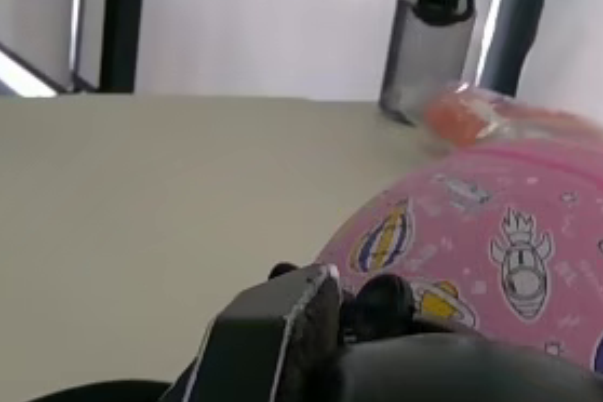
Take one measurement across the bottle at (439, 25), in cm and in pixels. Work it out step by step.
True size: about 8.5 cm
Edge pixels: (393, 17), (470, 32)
Size in pixels = sqrt((470 - 393)^2 + (32 - 17)^2) = 78 px
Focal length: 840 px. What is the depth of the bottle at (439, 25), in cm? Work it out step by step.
Distance = focal length * true size / size in pixels = 840 * 8.5 / 78 = 91.5 cm
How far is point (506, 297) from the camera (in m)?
0.196
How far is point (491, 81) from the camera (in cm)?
114.2
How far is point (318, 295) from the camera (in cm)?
8.5
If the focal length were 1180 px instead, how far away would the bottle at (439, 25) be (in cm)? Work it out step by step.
Distance = focal length * true size / size in pixels = 1180 * 8.5 / 78 = 128.6 cm
